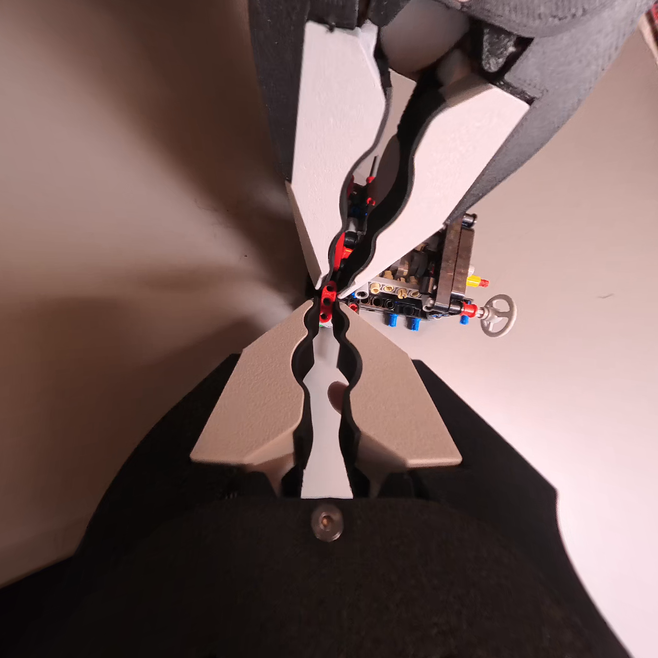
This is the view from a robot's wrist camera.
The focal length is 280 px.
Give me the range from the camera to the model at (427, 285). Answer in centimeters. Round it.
14 cm from the camera.
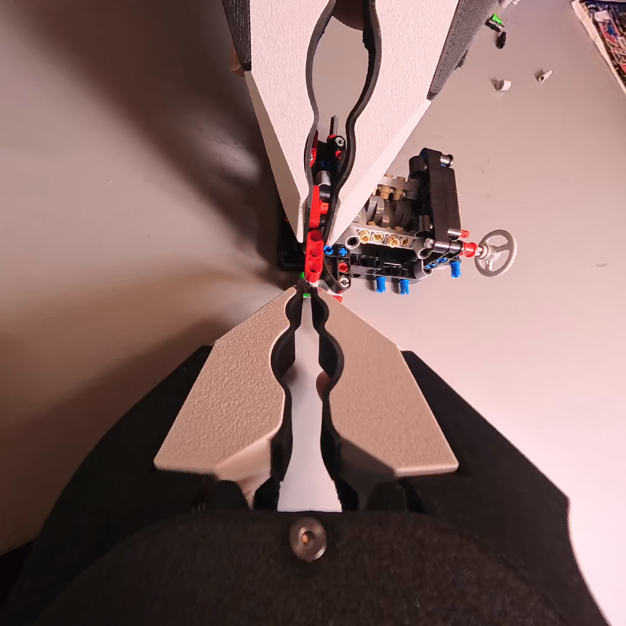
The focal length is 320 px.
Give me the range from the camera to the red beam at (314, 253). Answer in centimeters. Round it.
14 cm from the camera.
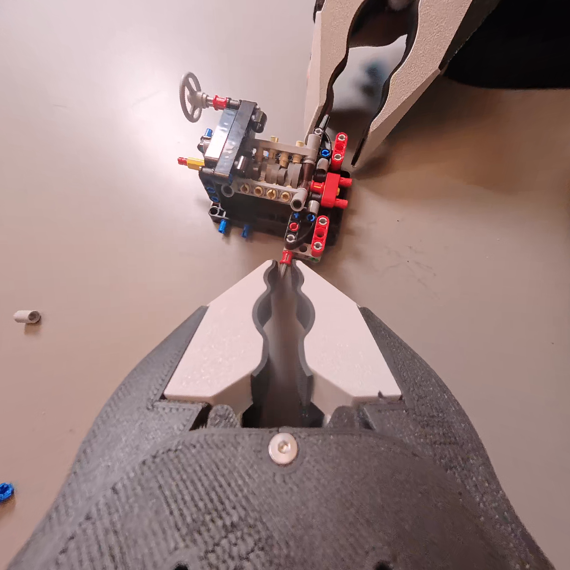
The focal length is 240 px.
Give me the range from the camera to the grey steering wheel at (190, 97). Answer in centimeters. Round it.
14 cm from the camera.
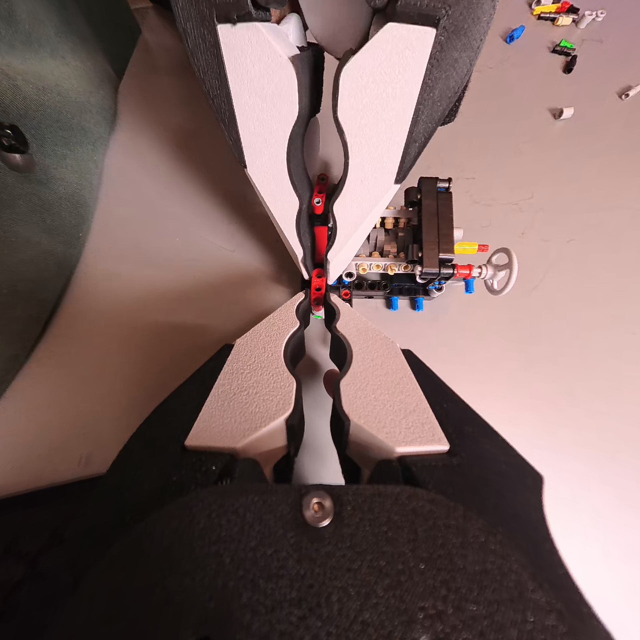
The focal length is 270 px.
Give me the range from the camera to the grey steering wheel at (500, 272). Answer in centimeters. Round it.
13 cm from the camera.
